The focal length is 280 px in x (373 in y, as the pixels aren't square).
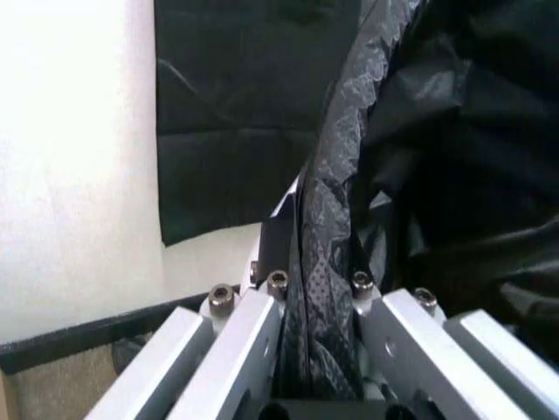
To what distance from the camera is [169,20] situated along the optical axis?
256 millimetres

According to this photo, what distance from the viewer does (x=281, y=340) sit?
0.294 feet

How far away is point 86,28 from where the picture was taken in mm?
249

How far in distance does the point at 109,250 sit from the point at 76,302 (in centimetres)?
8.9

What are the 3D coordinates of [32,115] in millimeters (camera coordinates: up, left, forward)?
(69, 231, 264)

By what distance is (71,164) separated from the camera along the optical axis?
0.30 m

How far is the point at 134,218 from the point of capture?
14.34 inches

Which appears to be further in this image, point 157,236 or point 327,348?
point 157,236

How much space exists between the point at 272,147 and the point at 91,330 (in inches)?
14.08

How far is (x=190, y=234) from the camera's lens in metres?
0.38

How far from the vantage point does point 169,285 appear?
45.9cm

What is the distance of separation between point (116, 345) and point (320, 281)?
51.0 cm

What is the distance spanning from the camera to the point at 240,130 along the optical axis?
343 mm

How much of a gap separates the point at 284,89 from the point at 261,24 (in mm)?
65

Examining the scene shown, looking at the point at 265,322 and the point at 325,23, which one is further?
the point at 325,23

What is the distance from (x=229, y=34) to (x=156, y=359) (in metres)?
0.27

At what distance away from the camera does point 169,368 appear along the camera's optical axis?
6.7cm

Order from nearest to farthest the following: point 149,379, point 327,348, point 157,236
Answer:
point 149,379 < point 327,348 < point 157,236

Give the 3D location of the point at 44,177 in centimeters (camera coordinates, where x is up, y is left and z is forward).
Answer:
(2.8, 24.5, 29.4)

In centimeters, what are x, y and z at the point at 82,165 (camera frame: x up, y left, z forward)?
(3.9, 21.2, 30.5)

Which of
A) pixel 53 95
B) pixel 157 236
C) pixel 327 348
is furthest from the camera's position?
pixel 157 236

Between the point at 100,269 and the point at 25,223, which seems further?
the point at 100,269

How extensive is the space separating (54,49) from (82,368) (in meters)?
0.38
